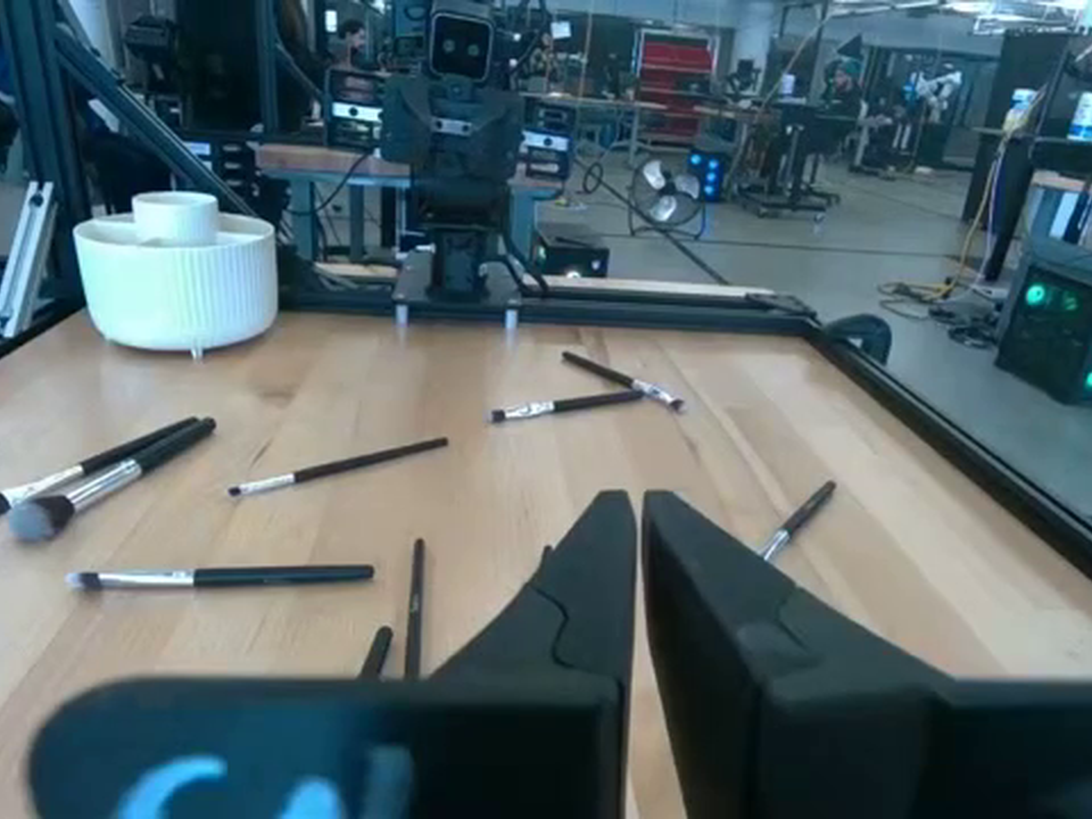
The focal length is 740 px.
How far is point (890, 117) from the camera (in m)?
4.453
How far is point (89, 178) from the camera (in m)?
0.650
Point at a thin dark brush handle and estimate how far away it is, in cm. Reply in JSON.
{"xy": [369, 458], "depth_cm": 46.5}
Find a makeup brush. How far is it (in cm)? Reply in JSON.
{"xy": [42, 515], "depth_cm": 36.5}
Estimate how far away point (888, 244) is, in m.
3.965
